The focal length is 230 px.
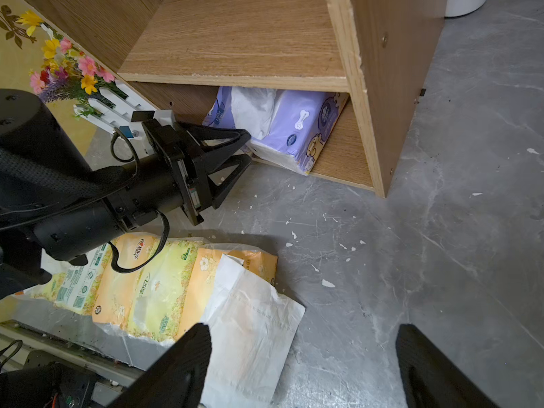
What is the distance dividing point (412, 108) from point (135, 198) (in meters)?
0.315

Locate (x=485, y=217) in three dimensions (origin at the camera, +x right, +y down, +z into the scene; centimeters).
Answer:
(22.1, 1.3, 21.1)

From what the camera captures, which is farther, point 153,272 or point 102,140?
point 102,140

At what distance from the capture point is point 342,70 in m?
0.138

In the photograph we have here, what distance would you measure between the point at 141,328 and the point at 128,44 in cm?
32.5

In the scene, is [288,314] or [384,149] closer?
[384,149]

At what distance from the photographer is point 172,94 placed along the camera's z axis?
1.176ft

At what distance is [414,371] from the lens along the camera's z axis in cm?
7.6

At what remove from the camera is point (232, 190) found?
38.7 cm

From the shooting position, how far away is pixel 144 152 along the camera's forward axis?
0.845ft

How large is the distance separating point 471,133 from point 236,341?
34.2cm

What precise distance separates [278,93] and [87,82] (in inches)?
14.30

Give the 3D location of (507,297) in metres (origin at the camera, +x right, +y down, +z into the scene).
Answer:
(0.217, 0.080, 0.185)

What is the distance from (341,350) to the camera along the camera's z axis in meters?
0.239

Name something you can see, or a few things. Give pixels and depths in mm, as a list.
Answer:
- lavender packs (298, 127): 263 mm

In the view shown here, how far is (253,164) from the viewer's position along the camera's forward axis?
385 millimetres

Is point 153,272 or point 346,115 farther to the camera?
point 153,272

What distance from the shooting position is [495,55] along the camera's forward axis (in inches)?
10.05
